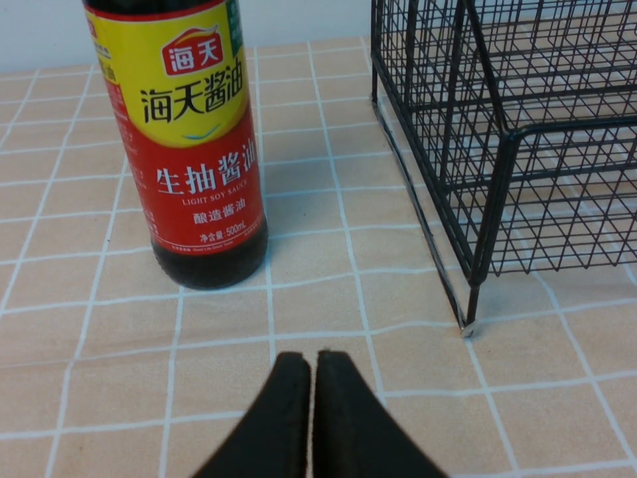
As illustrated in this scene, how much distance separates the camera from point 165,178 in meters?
0.269

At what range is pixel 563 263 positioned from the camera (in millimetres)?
334

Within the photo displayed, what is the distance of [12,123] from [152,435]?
31.6cm

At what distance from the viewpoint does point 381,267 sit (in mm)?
335

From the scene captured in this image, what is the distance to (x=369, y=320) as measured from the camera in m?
0.306

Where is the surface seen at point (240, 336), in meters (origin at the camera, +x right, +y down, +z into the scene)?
(-0.039, 0.049, 0.299)

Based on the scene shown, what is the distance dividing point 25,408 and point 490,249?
0.714 feet

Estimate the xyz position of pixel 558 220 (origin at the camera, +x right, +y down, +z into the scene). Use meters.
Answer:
(0.140, -0.011, 0.357)

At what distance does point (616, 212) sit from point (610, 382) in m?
0.127

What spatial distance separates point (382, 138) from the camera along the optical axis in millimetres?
435

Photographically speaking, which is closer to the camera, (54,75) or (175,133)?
(175,133)

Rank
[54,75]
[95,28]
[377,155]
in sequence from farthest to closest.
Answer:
[54,75] > [377,155] > [95,28]

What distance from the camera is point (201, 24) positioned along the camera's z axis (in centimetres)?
22.6

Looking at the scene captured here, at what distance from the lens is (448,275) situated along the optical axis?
32.7cm

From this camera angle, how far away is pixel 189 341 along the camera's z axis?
29.7 centimetres

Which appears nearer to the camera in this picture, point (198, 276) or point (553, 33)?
point (198, 276)

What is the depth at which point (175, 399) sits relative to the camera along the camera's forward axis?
0.271m

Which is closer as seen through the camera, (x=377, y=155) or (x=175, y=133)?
(x=175, y=133)

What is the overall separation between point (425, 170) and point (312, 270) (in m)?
0.086

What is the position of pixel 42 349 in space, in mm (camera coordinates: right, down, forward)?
(-137, 55, 294)

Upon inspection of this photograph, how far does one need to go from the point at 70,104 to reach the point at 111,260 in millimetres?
203

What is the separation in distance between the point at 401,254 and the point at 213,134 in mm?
136

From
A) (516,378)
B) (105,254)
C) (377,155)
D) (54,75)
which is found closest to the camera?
(516,378)
